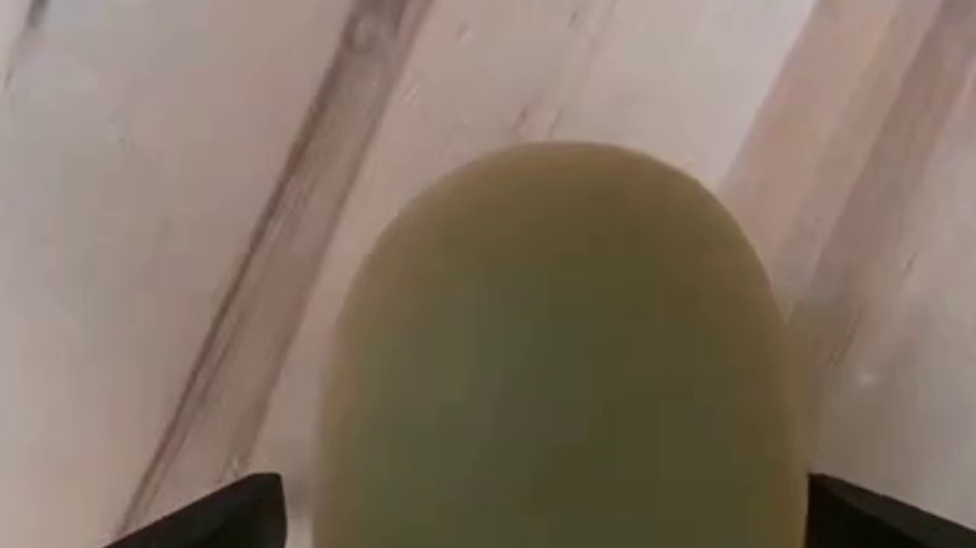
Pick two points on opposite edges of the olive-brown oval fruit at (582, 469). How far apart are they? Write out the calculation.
True size: about 4.9 cm
Edge pixels: (318, 469), (804, 469)
Size in pixels = 804 - 318 = 486 px
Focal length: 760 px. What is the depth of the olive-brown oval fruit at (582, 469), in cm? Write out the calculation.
Depth = focal length * true size / size in pixels = 760 * 4.9 / 486 = 7.7 cm
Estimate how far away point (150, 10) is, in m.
0.092
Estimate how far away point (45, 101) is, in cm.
9.5
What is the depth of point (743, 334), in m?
0.072
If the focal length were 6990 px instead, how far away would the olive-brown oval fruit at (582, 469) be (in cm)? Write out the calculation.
Depth = focal length * true size / size in pixels = 6990 * 4.9 / 486 = 70.5 cm
